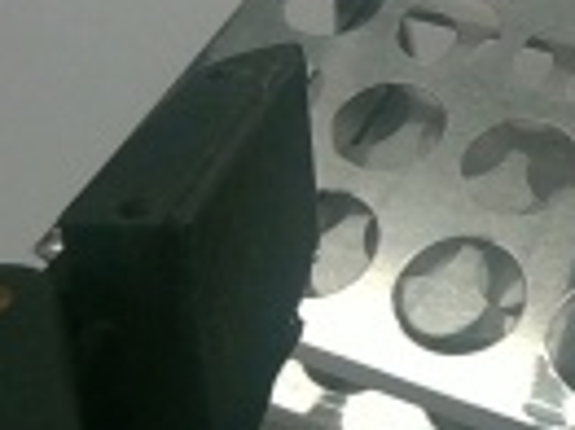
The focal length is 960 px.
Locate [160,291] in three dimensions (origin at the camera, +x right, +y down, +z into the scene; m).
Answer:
(-0.009, 0.005, 0.076)

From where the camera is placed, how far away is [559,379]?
0.400ft

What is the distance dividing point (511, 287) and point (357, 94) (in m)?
0.045

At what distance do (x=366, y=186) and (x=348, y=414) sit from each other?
0.128 feet

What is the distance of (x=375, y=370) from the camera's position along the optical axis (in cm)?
13.1

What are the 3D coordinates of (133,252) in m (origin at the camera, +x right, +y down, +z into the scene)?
(-0.011, 0.003, 0.075)

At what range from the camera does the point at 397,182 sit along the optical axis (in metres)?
0.147

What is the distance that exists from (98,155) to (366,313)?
0.151 metres

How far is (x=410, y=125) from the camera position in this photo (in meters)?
0.156

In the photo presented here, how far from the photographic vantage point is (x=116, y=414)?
80 millimetres

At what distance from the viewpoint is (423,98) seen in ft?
0.519

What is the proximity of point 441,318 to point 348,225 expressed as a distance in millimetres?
24

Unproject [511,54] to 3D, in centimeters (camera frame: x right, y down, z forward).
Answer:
(3.7, -2.7, 15.6)

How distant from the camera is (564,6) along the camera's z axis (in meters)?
0.160

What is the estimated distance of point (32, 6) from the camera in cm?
31.6

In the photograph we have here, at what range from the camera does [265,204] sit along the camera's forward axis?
0.292ft
